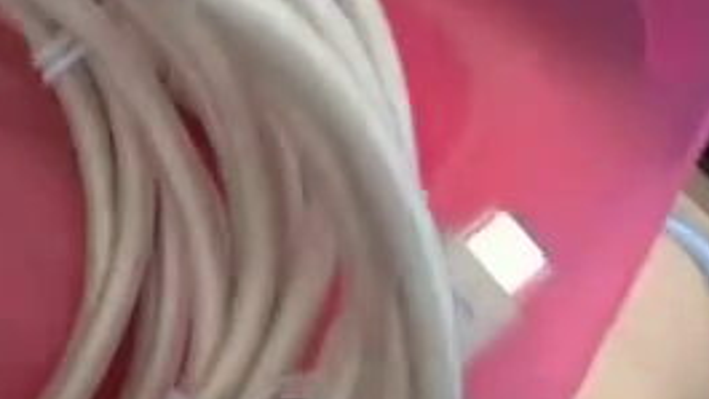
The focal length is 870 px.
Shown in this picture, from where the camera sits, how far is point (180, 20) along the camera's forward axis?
14.8 cm

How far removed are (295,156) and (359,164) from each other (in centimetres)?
3.3

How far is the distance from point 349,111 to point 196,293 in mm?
54

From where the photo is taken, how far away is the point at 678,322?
217 millimetres

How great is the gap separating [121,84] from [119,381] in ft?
0.176

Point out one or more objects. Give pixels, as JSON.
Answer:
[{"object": "cream USB cable coil", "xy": [137, 153]}]

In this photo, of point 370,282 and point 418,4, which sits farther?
point 418,4

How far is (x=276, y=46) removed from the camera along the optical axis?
117 millimetres

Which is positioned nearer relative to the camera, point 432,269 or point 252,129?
point 432,269

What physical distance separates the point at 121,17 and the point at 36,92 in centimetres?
2.4

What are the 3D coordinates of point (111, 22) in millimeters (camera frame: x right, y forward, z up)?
(-43, 154, 30)

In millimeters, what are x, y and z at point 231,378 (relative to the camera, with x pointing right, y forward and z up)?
(-21, 146, -31)

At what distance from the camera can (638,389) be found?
8.26 inches

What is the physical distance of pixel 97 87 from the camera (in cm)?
15.9

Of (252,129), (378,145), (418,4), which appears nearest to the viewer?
(378,145)

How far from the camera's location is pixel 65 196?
0.163 m

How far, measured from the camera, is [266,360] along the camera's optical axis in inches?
5.75

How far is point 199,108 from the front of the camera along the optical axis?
15.7 cm
